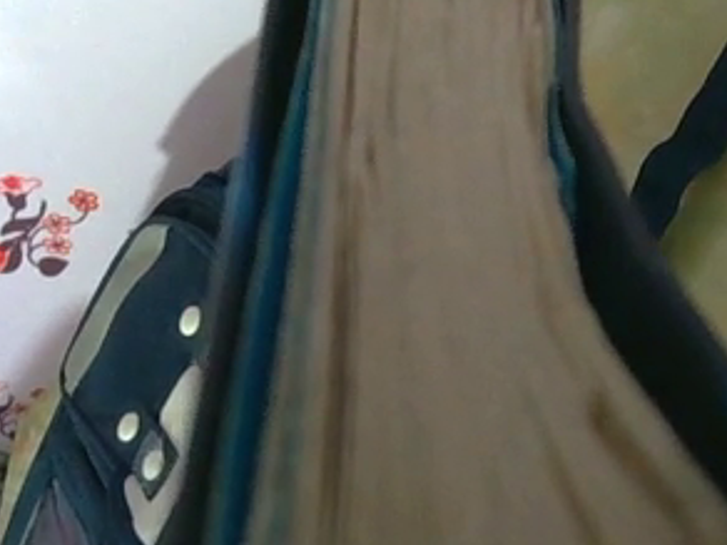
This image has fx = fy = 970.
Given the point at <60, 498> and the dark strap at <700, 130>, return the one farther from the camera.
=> the point at <60, 498>
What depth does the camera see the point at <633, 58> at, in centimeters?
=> approximately 39.8 centimeters
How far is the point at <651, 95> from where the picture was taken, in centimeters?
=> approximately 38.1 centimeters
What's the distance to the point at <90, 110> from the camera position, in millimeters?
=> approximately 616 millimeters
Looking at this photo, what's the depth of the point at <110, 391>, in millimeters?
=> approximately 502 millimeters
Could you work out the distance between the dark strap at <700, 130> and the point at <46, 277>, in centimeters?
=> approximately 52.8 centimeters
